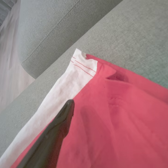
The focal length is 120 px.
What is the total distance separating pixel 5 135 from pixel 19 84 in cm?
115.8

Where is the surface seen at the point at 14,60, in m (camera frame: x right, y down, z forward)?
(-0.877, -0.290, 1.561)

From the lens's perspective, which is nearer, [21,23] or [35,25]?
[35,25]

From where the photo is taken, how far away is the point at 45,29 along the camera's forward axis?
0.339 meters

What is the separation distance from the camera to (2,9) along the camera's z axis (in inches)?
117.95

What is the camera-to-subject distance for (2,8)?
9.720 ft

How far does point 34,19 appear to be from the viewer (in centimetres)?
35.9

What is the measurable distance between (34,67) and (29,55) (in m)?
0.044

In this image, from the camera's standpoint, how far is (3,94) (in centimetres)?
147.1

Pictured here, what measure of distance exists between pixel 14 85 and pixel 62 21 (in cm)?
121.4

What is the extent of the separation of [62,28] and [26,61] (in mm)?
169

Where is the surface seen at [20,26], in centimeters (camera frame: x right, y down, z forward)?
(-21.1, -19.2, 41.8)

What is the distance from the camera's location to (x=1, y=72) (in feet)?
5.877

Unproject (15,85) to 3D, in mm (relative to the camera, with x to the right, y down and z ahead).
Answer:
(-723, 21, 1289)

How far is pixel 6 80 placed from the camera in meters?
1.522

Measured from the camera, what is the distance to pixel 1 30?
2.819 meters

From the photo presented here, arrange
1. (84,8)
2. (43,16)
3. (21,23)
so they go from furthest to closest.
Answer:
(21,23) → (43,16) → (84,8)

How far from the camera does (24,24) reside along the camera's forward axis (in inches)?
15.57

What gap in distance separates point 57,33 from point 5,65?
1.776 m

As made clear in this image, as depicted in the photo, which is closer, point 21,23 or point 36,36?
point 36,36

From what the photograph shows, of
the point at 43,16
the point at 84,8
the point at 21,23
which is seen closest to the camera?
the point at 84,8

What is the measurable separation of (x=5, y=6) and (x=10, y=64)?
89.53 inches
